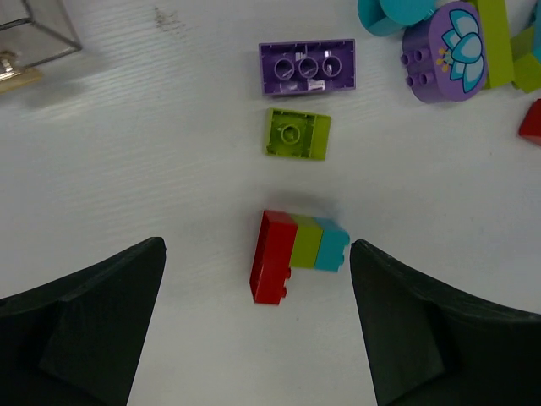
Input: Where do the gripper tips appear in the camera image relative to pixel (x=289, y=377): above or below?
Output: above
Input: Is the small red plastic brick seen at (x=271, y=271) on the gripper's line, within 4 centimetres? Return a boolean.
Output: false
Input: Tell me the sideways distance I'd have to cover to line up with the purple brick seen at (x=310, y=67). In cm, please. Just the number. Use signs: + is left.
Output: -3.3
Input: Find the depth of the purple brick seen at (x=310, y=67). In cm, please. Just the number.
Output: 21.5
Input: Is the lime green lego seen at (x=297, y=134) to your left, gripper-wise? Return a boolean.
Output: false
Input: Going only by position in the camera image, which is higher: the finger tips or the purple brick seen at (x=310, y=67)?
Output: the purple brick seen at (x=310, y=67)
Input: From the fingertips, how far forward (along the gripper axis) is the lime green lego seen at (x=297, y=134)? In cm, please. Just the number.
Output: 9.7
